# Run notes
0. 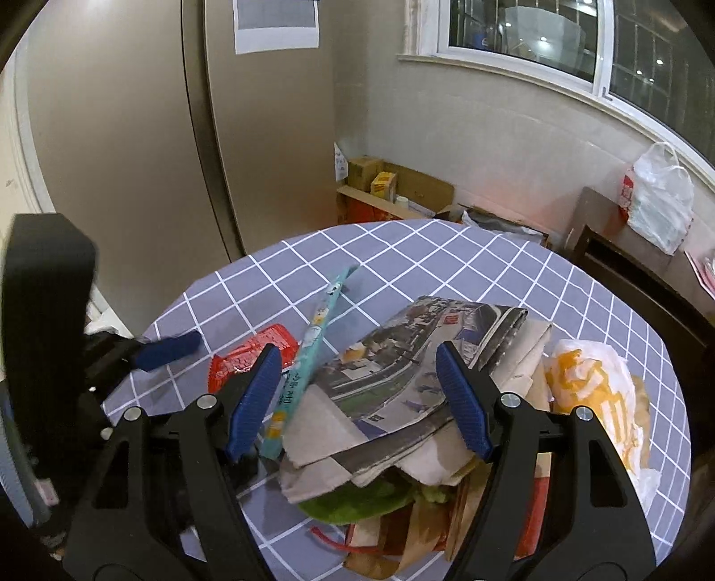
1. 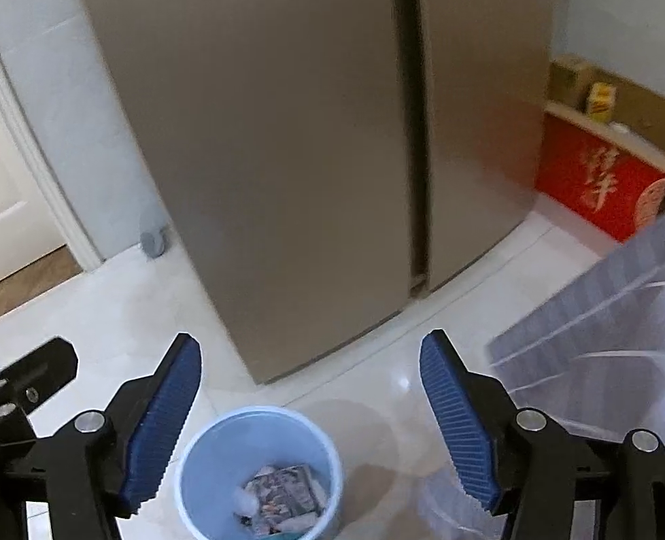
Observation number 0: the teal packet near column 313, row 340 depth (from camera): 17.0 centimetres
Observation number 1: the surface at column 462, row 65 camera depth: 65.1 centimetres
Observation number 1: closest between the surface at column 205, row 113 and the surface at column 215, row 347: the surface at column 205, row 113
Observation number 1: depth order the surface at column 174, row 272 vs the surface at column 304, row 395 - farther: the surface at column 174, row 272
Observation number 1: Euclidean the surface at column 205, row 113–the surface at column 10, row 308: 129.4 centimetres
